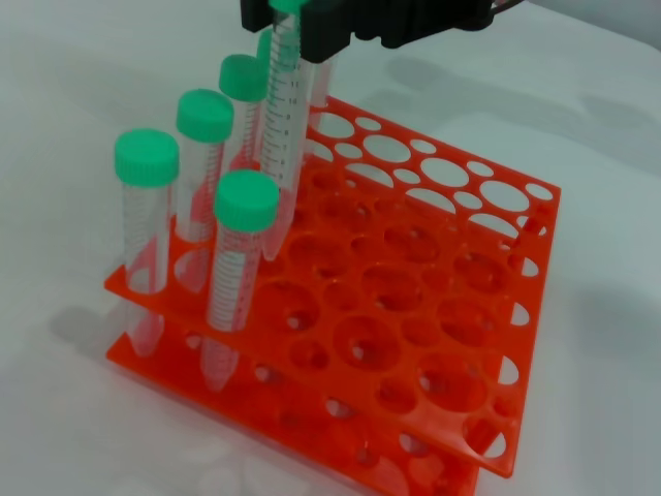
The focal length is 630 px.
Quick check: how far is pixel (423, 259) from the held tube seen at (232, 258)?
They're about 4.8in apart.
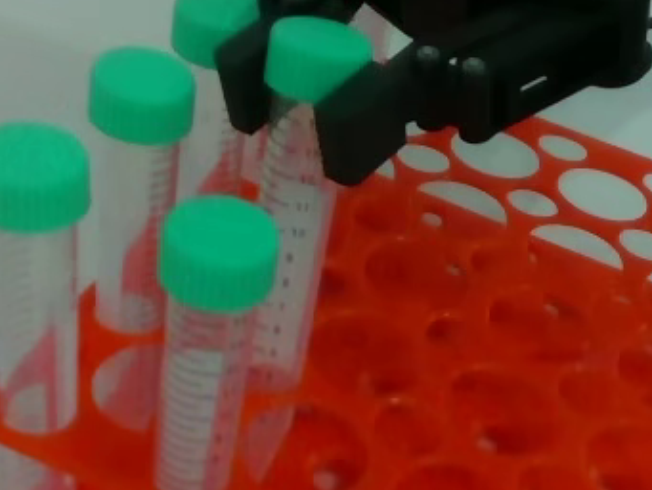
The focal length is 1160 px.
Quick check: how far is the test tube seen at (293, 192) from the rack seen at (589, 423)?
They're about 3.6in apart.
